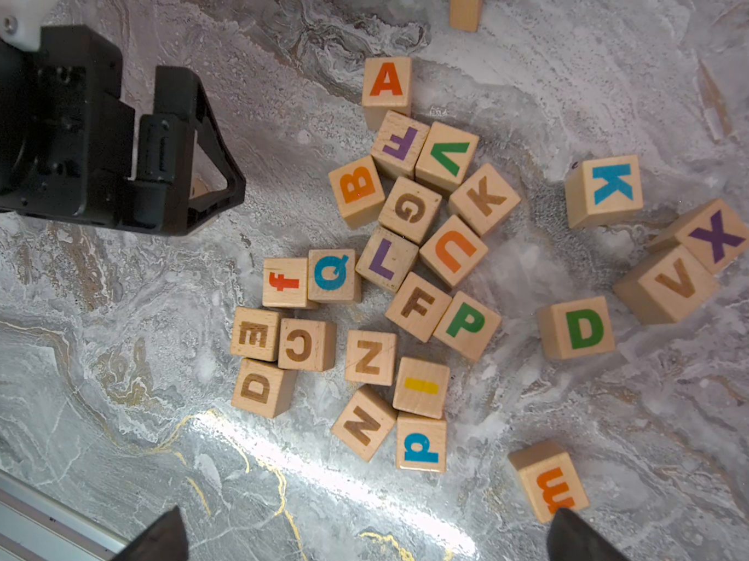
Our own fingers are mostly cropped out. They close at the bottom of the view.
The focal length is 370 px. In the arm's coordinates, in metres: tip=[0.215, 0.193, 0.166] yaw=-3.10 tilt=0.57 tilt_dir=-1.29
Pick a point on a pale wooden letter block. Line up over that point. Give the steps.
Pale wooden letter block: at (542, 463)
Where the gripper would land: (394, 433)
Offset right in the image ≈ 0.083 m
Offset up in the image ≈ -0.012 m
Image right, in the arm's axes = (cos(yaw), sin(yaw)) = (cos(-3.10), sin(-3.10)) = (-0.999, -0.042)
Image up, in the arm's axes = (-sin(yaw), cos(yaw)) = (0.042, -0.999)
Move = offset right × image right + offset up × image up = 0.083 × (-0.999, -0.042) + (-0.012) × (0.042, -0.999) = (-0.083, 0.009) m
New position = tip + move = (0.215, 0.193) + (-0.083, 0.009) = (0.132, 0.202) m
Length of the move = √((-0.083)² + 0.009²) = 0.083 m
Already lined up (within 0.02 m)? 0.083 ≥ 0.02, so no
